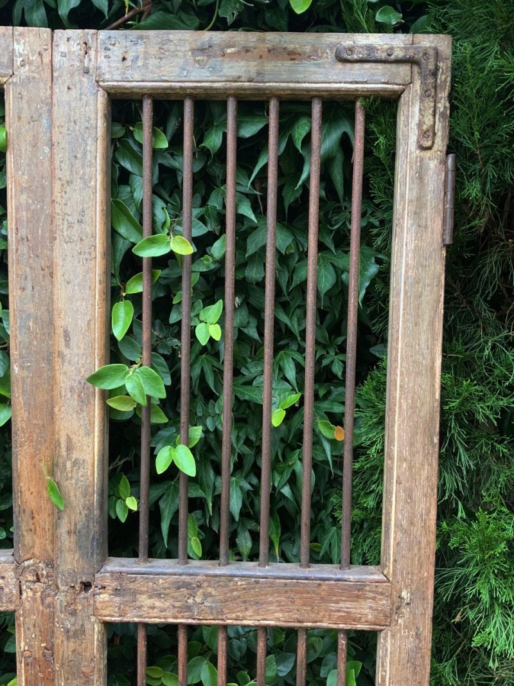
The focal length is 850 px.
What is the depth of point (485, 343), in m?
1.162
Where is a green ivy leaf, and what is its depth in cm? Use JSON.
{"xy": [124, 222], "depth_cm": 114.0}
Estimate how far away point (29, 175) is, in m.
1.105
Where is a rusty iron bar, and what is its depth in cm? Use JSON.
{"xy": [267, 332], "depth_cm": 112.7}
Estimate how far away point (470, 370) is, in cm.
117.1
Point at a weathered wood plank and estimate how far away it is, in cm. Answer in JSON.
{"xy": [242, 61], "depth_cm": 108.7}
